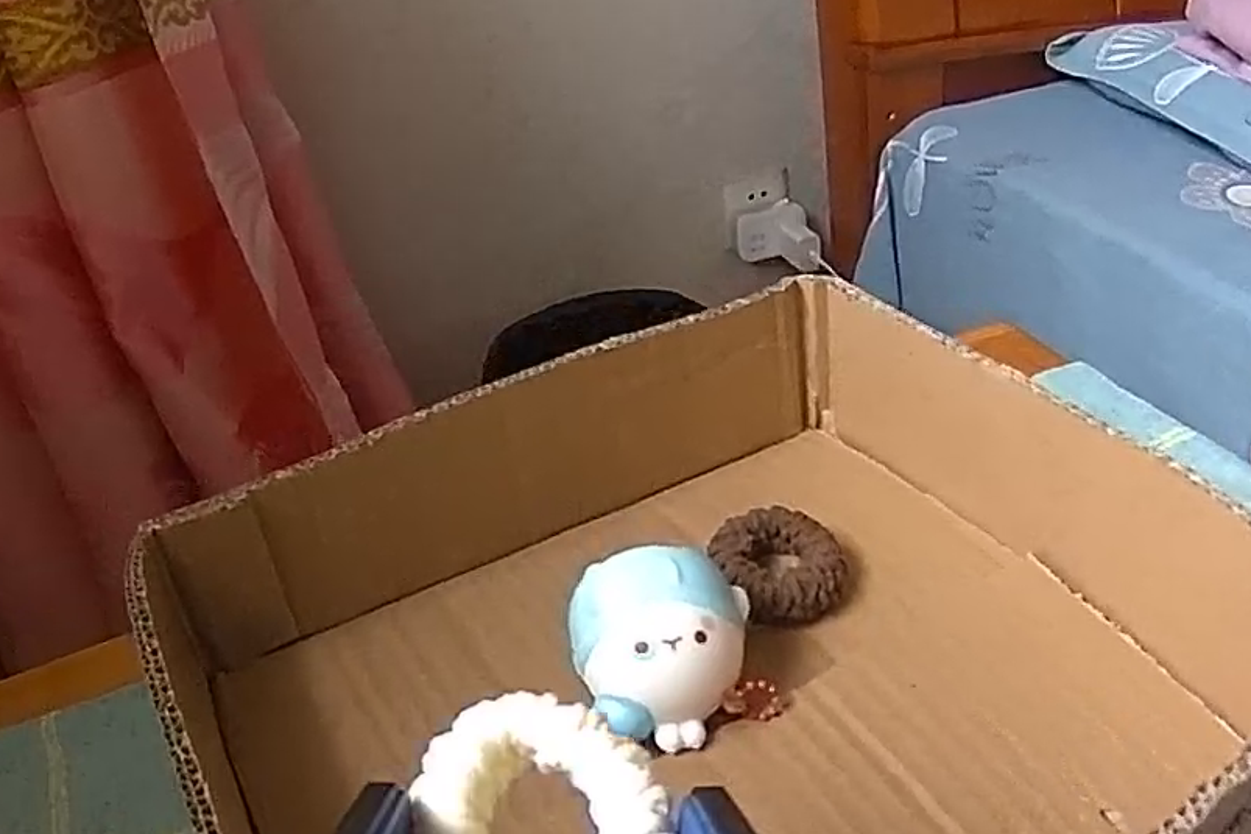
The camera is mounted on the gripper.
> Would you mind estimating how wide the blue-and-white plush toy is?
I'd put it at 1.7 in.
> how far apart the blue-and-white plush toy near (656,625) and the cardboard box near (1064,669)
They're about 4.7 in apart.
